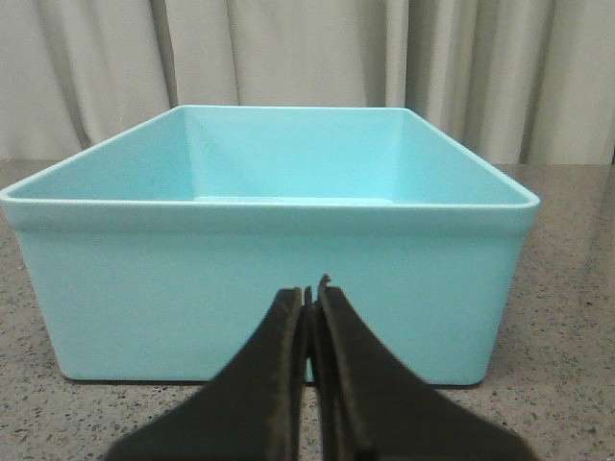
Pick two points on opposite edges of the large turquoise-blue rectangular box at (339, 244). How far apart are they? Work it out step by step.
Actual span ≈ 21.8 cm
Endpoints: (20, 240), (521, 247)
Apparent span = √((521 - 20)² + (247 - 240)²) = 501 px
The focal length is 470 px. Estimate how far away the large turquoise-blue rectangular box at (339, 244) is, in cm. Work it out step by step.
Depth = focal length · actual span / apparent span = 470 · 21.8 / 501 = 20.5 cm
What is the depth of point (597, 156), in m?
0.69
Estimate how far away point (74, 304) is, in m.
0.22
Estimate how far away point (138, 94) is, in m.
0.65
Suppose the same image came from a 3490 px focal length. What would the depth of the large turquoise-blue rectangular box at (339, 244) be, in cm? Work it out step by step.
Depth = focal length · actual span / apparent span = 3490 · 21.8 / 501 = 151.9 cm
